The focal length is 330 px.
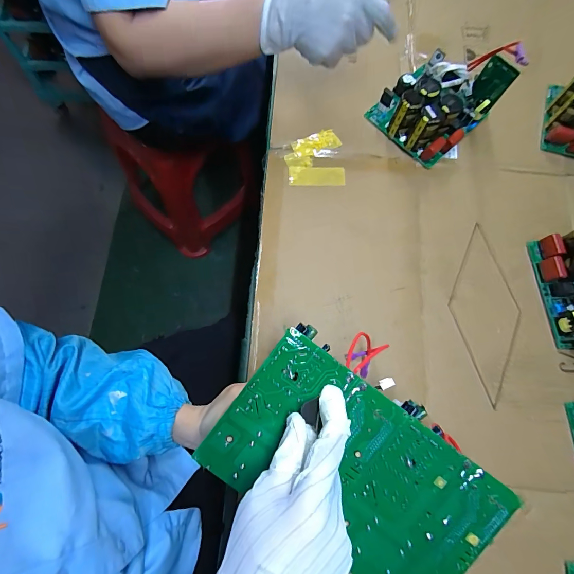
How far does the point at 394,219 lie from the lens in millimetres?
441

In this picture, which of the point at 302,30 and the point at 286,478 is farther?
the point at 302,30

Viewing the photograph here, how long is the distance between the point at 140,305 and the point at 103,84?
774 mm

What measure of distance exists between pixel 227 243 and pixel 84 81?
1.985ft

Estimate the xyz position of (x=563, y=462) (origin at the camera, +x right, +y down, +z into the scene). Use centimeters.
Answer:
(30.1, 19.3, 37.0)

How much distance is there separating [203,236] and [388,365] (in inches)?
33.73

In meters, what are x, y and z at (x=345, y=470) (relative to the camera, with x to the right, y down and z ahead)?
(0.048, 0.153, 0.270)

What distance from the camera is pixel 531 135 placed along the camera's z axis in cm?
52.6

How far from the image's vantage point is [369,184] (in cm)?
45.6

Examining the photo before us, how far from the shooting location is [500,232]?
45.7cm

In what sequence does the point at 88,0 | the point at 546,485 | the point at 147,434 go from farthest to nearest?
the point at 88,0 > the point at 546,485 > the point at 147,434

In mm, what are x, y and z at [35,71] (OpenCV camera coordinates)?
(-878, -747, 1146)

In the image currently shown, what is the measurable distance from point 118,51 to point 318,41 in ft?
0.822

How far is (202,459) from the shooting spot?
0.263 metres

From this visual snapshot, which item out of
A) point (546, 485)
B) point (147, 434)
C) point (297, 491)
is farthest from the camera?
point (546, 485)

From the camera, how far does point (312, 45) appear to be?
0.409m

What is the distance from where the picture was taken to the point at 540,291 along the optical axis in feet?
1.430

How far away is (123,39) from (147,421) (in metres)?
0.449

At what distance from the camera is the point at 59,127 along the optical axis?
1.466 meters

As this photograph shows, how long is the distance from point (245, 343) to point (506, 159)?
17.86 inches

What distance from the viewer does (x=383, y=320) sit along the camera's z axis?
397mm

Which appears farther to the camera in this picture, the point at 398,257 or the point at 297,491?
the point at 398,257

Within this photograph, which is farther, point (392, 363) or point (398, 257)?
point (398, 257)
